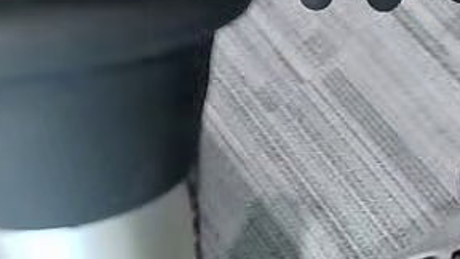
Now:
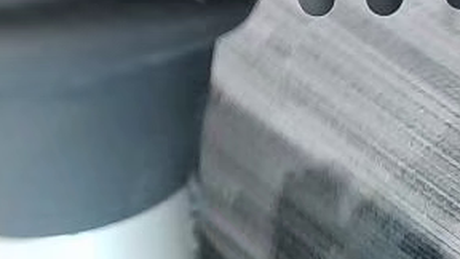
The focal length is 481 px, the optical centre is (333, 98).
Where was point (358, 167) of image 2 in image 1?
[312, 239]
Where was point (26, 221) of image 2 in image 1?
on the gripper
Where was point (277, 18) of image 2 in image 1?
[272, 71]
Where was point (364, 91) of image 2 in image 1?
[338, 165]
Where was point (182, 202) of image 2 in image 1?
on the gripper
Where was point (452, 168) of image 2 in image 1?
out of view
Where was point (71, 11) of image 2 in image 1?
on the gripper
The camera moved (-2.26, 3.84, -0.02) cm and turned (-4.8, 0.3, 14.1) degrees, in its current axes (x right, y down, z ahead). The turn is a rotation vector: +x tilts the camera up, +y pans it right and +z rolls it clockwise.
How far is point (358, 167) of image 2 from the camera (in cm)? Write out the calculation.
In image 1: (312, 239)
Lens distortion: small
Corrected for the turn = (312, 239) rotated by (4.8, -0.3, -14.1) degrees = (339, 198)
Shift in y = 198 - 167 = 31 px
Pixels from centre = 198 - 98 = 100 px
Depth = (focal length * move down - pixels from centre * move ahead) / shift = (481 * 3.84 - 100 * (-0.02)) / 31 = (1847.04 - (-2)) / 31 = 1849.04 / 31 = 59.6 cm
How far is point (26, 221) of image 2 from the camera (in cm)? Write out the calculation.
In image 1: it moves with the camera, so can't triangulate
Estimated depth: about 6.4 cm
